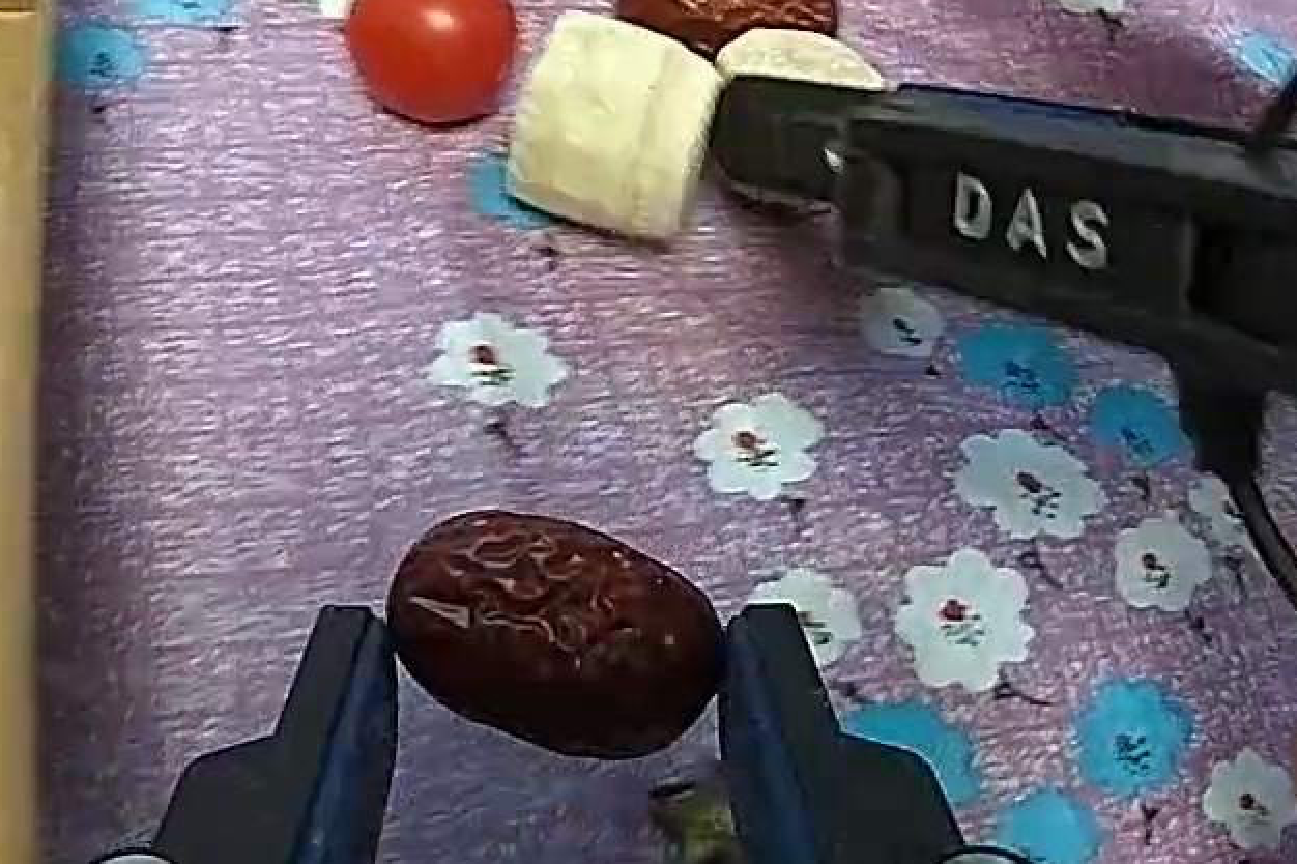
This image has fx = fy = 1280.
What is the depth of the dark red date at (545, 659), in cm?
12.6
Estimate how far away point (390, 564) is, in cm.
18.1
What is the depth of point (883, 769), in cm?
9.4
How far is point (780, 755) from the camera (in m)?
0.097
